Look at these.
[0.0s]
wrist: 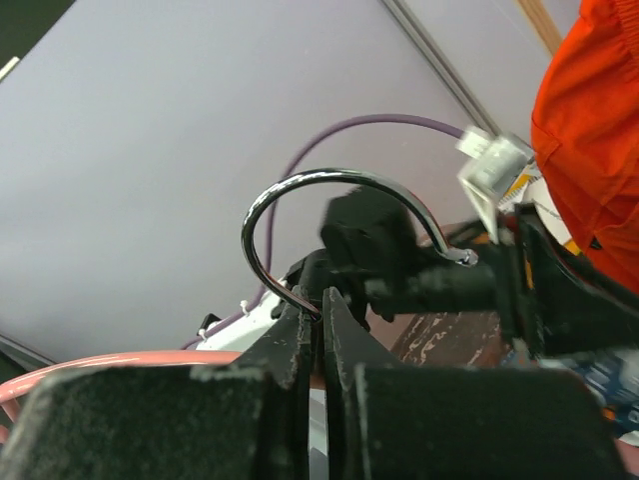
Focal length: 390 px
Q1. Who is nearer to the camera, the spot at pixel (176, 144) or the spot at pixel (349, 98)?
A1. the spot at pixel (176, 144)

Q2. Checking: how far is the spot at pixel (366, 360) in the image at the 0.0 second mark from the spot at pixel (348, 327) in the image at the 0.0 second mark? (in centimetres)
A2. approximately 2 cm

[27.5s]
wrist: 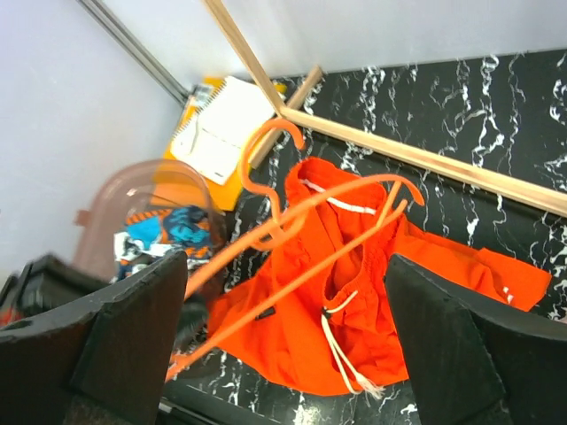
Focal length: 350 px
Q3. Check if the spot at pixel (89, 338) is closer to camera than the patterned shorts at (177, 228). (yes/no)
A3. yes

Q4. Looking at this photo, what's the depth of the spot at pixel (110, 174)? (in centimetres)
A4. approximately 84 cm

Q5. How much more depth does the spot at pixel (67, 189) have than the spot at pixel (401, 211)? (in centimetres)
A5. approximately 18 cm

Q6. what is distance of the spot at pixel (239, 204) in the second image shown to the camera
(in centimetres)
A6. approximately 74 cm

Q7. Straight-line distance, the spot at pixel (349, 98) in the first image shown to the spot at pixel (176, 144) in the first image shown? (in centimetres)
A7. approximately 38 cm

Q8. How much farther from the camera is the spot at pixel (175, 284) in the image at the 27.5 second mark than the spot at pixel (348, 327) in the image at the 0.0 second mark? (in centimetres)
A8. 4 cm

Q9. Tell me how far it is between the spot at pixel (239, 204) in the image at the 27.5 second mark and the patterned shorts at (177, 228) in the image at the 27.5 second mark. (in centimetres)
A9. approximately 20 cm

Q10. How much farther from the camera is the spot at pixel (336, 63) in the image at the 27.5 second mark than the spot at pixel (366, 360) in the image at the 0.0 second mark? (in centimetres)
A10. 68 cm

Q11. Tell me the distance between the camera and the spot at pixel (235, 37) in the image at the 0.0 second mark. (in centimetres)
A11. approximately 75 cm

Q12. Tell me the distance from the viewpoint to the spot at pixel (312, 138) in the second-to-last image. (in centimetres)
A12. approximately 84 cm

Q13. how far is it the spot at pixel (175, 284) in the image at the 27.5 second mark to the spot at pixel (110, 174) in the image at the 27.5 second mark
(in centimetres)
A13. approximately 81 cm

